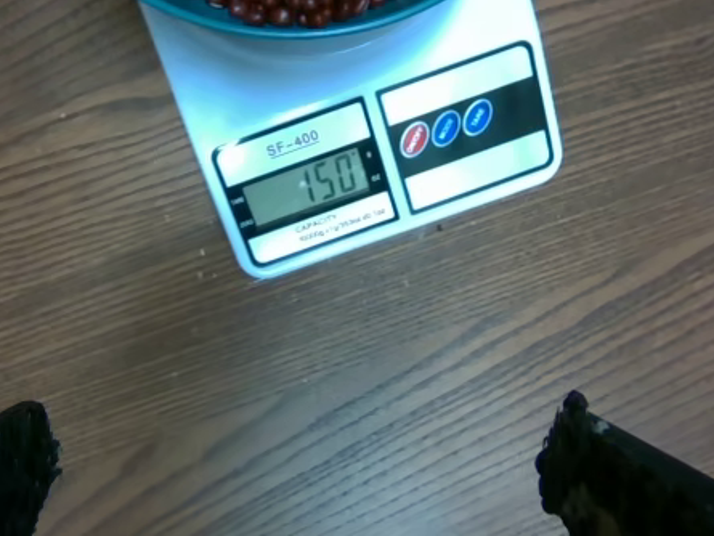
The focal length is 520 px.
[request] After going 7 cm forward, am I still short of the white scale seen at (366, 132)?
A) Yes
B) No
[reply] A)
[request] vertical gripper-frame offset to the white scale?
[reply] up by 2 cm
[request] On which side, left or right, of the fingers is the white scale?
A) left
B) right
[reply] B)
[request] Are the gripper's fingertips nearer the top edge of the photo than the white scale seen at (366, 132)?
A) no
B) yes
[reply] A)
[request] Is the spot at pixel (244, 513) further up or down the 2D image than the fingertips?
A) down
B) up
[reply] A)
